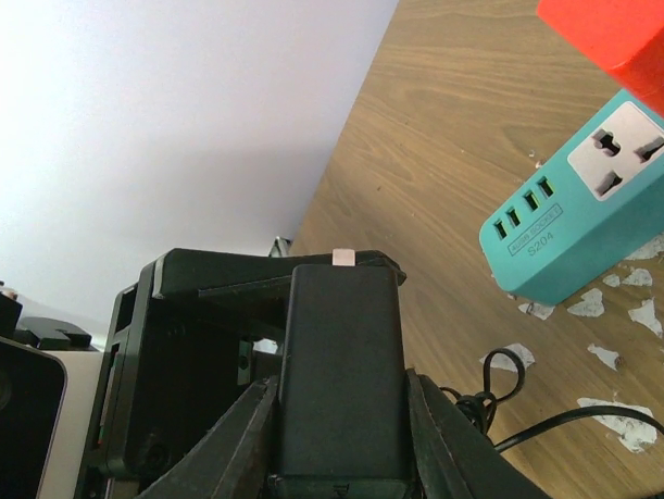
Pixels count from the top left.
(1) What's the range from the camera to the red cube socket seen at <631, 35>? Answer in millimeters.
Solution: The camera is 117 millimeters from the red cube socket seen at <631, 35>.
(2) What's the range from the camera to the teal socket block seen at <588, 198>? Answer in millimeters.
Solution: The camera is 182 millimeters from the teal socket block seen at <588, 198>.
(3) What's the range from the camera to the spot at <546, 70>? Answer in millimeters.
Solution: The camera is 272 millimeters from the spot at <546, 70>.
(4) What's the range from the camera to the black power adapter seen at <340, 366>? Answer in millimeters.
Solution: The camera is 85 millimeters from the black power adapter seen at <340, 366>.
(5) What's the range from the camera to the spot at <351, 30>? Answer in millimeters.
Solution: The camera is 590 millimeters from the spot at <351, 30>.
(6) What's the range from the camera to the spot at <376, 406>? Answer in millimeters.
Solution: The camera is 79 millimeters from the spot at <376, 406>.
